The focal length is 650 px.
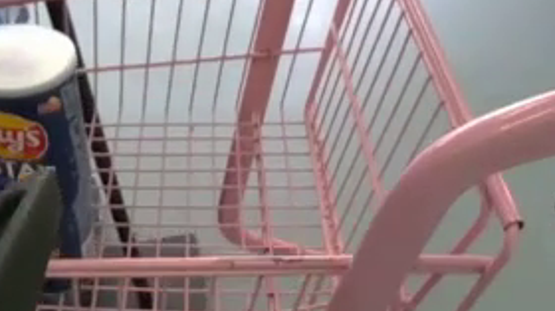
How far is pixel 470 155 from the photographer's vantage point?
0.27 meters

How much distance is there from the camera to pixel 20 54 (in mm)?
386

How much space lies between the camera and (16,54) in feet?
1.26

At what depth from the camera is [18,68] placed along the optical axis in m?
0.38

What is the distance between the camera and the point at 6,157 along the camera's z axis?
1.344 ft

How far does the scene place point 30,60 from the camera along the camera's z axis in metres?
0.38
